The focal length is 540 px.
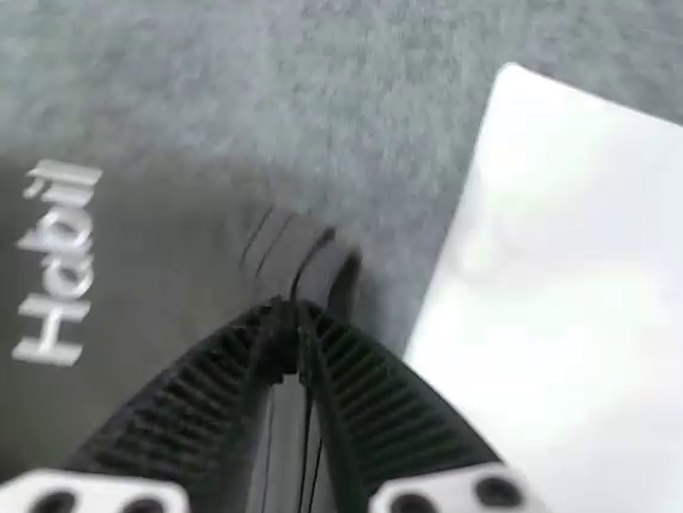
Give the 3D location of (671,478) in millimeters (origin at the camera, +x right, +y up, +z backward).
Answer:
(109, -73, -185)

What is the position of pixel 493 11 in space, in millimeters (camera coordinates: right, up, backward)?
(51, 82, -183)

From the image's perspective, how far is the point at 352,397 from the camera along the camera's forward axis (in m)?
0.10

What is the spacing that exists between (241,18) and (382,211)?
7.8 cm

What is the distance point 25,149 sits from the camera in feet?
0.56

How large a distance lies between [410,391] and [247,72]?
12.0cm

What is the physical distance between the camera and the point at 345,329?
123 millimetres

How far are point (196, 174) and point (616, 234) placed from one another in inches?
5.35

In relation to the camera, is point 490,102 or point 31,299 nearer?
point 31,299

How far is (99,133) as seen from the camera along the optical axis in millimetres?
173

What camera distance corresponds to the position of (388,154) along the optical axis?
182mm

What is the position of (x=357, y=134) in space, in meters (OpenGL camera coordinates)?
(0.005, 0.041, -0.181)

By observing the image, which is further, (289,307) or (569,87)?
(569,87)

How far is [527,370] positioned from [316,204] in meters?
0.09

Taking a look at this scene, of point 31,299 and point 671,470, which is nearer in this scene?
point 31,299

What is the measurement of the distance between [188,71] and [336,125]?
0.05 metres

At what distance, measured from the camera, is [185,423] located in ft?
0.30

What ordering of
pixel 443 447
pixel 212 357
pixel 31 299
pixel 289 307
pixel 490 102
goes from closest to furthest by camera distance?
1. pixel 443 447
2. pixel 212 357
3. pixel 289 307
4. pixel 31 299
5. pixel 490 102

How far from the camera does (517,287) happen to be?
0.585ft

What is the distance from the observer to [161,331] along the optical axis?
16.8 cm

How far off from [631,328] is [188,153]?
0.506 feet

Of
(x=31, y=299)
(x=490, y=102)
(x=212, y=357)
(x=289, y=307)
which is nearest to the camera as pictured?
(x=212, y=357)

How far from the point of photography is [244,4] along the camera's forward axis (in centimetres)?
17.4
